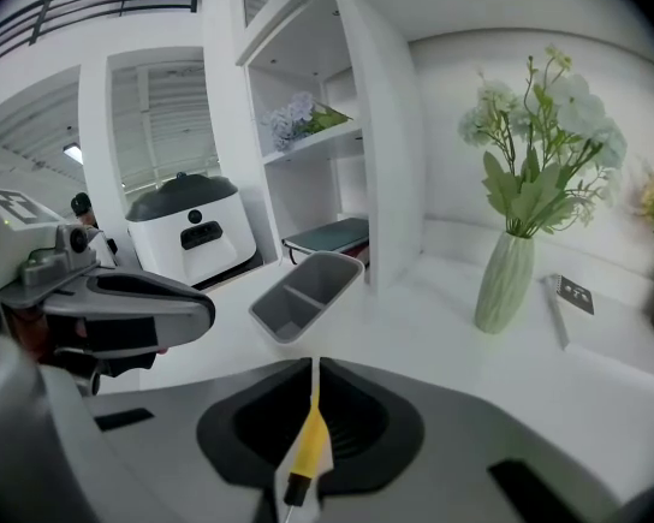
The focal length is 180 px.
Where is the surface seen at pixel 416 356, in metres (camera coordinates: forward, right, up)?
(0.181, 0.103, -0.107)

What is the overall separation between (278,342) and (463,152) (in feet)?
1.52

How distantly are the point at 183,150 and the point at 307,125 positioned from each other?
5.10 meters

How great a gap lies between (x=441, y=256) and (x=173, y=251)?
852 millimetres

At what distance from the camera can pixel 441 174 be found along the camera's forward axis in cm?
34.6

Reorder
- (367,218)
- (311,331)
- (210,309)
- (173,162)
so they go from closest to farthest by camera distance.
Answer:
(210,309), (311,331), (367,218), (173,162)

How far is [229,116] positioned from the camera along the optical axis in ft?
2.81

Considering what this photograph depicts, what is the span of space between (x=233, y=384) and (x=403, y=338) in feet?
0.66

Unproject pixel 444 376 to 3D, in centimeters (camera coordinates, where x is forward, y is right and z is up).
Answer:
(15.2, 12.3, -11.8)

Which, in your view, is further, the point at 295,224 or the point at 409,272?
the point at 295,224

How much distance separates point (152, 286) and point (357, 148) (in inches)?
15.88

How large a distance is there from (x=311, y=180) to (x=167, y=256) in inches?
22.97

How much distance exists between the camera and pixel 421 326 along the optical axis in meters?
0.22

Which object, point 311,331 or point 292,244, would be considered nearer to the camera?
point 311,331

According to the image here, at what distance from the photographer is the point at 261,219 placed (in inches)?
39.09

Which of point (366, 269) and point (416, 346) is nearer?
point (416, 346)

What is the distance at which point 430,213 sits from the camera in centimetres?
39.2

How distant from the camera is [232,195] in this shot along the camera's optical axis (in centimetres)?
71.8

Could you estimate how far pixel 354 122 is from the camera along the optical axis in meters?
0.20

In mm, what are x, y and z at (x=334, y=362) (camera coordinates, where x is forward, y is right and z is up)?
(100, 5, -60)

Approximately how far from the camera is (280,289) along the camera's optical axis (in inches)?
8.86

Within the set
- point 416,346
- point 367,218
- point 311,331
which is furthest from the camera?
point 367,218

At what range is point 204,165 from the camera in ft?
13.33
